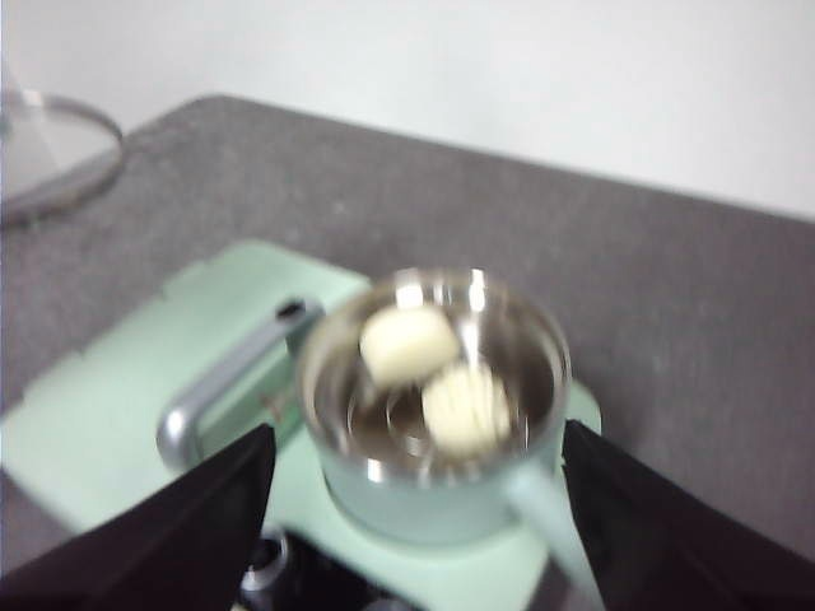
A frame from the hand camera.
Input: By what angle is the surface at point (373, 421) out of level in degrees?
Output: ~27°.
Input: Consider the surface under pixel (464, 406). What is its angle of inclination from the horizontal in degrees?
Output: ~14°.
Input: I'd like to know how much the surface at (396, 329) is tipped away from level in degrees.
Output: ~15°.
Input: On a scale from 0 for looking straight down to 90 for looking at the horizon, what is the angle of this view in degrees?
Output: ~48°.
